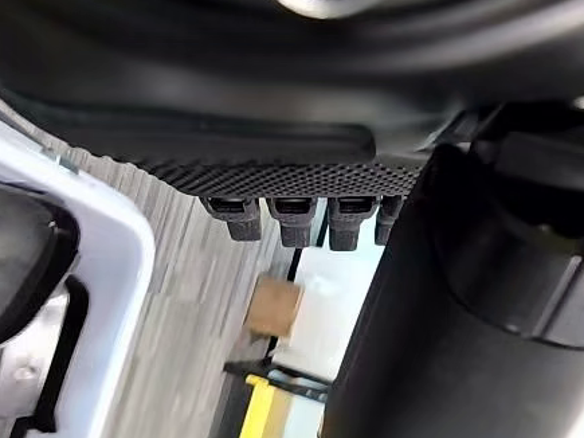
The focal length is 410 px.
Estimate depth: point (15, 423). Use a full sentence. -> In camera coordinates, point (15, 423) has a depth of 37.5 cm.
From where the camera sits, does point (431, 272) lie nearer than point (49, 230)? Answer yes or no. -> Yes
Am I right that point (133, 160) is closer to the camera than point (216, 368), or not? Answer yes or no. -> Yes
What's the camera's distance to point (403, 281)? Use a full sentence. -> The depth of point (403, 281) is 6.3 cm.
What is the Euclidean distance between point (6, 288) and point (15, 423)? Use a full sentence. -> The distance from point (6, 288) to point (15, 423) is 16.1 cm.
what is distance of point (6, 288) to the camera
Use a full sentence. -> The distance between the camera and point (6, 288) comes out to 31.0 cm.
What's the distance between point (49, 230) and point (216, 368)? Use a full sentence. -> Point (49, 230) and point (216, 368) are 134.5 cm apart.
